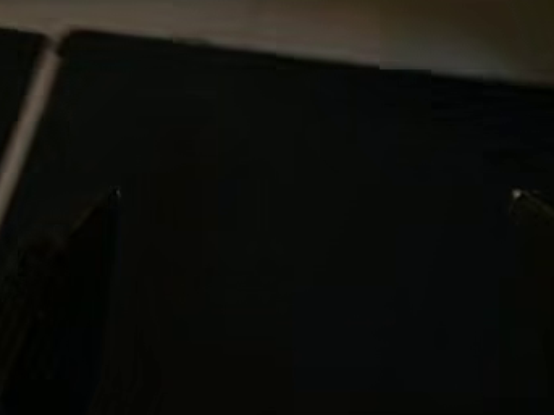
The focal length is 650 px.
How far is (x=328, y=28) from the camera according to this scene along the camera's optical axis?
2.730 feet

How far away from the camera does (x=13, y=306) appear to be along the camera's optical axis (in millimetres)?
77

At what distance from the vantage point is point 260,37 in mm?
865

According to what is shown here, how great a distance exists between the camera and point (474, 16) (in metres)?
0.77

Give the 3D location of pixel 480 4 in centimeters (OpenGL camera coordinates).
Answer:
(25.2, 25.1, -77.4)

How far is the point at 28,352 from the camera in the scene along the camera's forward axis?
0.07 meters

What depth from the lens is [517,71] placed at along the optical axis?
0.75m

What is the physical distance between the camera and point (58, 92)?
3.248 feet

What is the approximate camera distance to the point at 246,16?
0.88 metres

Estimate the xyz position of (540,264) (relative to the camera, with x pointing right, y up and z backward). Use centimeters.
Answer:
(4.0, -0.8, -9.8)

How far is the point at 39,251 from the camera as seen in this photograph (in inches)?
3.60

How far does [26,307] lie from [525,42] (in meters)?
0.78

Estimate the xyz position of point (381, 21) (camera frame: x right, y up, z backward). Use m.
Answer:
(0.135, 0.239, -0.809)
